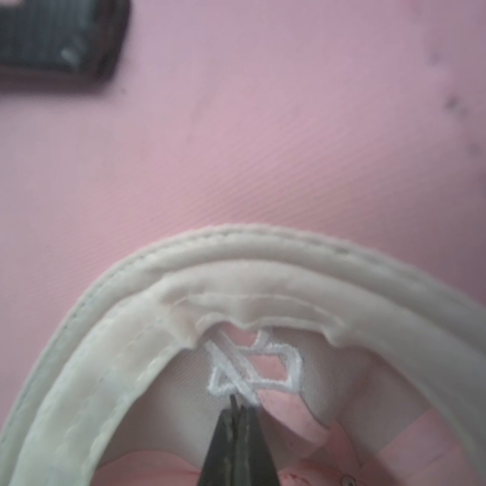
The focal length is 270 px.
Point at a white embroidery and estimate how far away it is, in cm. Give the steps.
Location: (234, 377)
Endpoints: (211, 367), (302, 367)
Size in pixels = 302 - 211 = 91 px
Actual size ≈ 2.8 cm
Distance = focal length × actual size / size in pixels = 270 × 2.8 / 91 = 8.3 cm
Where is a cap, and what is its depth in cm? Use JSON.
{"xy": [297, 140], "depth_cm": 5.5}
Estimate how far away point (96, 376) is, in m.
0.074
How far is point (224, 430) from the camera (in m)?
0.078
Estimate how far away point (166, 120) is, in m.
0.060
